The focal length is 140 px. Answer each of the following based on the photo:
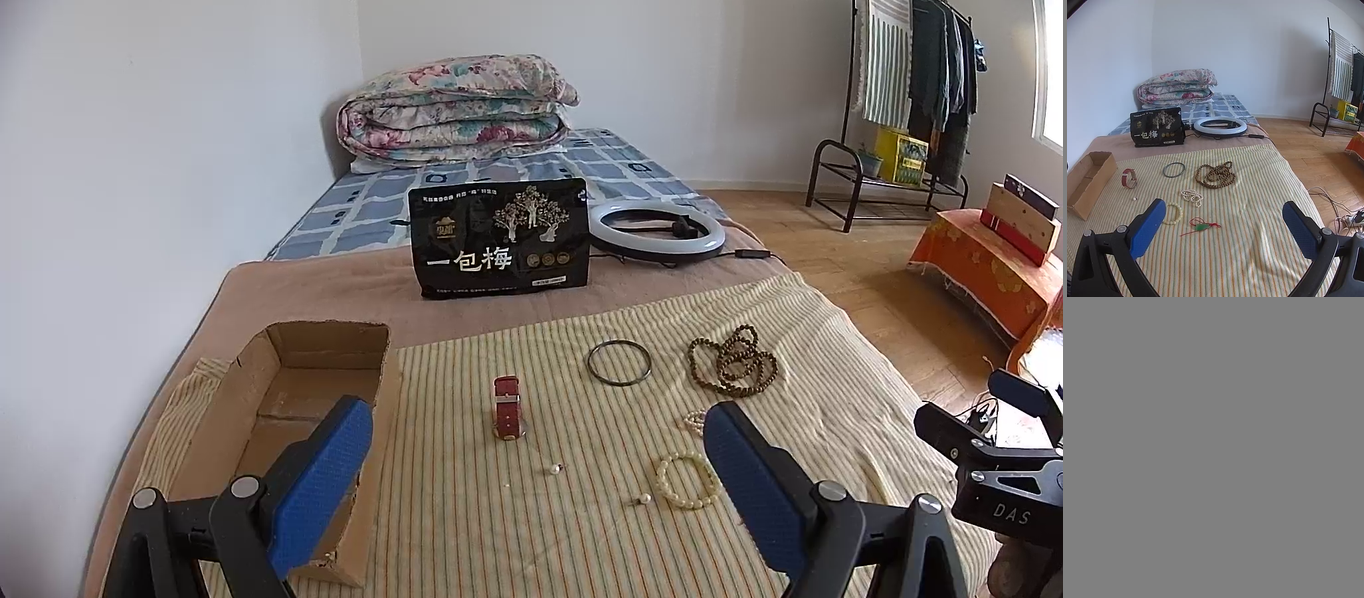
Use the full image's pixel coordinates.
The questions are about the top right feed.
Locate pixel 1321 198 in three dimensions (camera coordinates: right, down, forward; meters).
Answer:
(0.643, 0.293, 0.636)

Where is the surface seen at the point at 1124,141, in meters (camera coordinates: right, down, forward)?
(-0.464, -0.041, 0.606)

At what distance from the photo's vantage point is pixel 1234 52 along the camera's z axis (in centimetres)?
138.3

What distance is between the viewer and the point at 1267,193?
0.330m

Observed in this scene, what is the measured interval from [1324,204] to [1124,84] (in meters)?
1.710

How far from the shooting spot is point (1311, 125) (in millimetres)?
1676

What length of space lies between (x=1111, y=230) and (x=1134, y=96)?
1254mm

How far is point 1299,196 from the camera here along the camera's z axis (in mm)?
311

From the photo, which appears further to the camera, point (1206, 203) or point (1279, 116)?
point (1279, 116)

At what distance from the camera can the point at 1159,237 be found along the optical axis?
0.751 feet

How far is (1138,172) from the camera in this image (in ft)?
1.353

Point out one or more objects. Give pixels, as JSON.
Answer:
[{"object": "pearl strand", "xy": [1192, 196]}]

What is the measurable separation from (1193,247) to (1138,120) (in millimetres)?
516

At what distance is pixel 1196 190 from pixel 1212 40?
1.687m

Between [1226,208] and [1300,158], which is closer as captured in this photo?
[1226,208]

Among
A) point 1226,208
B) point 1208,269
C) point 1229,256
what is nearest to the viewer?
point 1208,269

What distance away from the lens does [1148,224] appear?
73mm

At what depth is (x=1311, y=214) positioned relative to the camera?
0.259 meters
